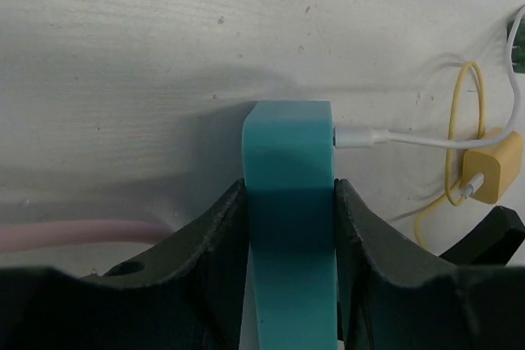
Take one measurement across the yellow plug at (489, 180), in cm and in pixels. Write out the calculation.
Physical size ≈ 4.3 cm
Edge pixels: (487, 203), (494, 145)
Apparent size = √((494 - 487)² + (203 - 145)²) = 58 px
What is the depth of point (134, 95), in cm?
13.9
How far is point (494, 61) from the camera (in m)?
0.296
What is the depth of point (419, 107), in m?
0.246
